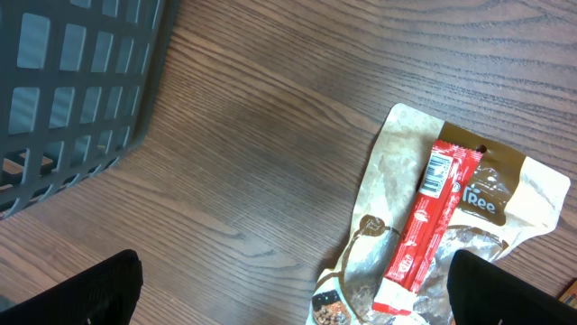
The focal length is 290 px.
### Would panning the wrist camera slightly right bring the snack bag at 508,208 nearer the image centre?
yes

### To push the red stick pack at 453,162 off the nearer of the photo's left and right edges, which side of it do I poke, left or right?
left

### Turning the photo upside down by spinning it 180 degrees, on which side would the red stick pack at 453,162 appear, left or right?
left

